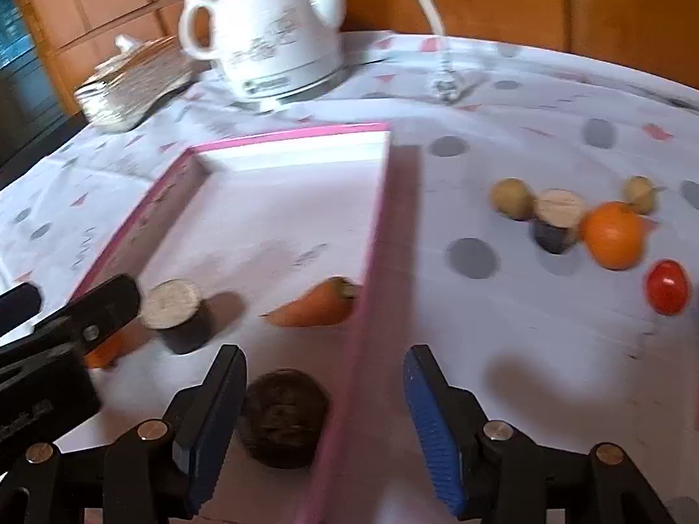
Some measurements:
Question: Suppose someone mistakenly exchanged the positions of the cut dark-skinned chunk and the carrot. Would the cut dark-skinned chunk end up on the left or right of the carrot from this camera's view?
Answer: right

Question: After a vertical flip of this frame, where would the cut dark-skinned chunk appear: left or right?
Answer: left

